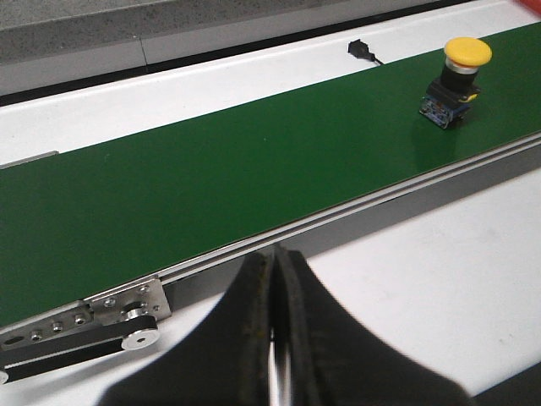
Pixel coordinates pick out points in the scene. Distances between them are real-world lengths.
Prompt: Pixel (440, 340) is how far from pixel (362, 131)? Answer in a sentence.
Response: That's roughly 19.0 centimetres.

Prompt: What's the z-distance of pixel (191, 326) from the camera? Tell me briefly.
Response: 34.5 centimetres.

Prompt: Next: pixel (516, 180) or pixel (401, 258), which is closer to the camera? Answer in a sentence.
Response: Pixel (401, 258) sits closer.

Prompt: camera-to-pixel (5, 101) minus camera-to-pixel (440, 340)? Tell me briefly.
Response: Roughly 18.3 centimetres farther from the camera.

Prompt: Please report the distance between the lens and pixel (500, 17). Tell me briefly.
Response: Roughly 65.5 centimetres from the viewpoint.

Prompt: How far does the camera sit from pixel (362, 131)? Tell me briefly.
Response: 38.9 centimetres.

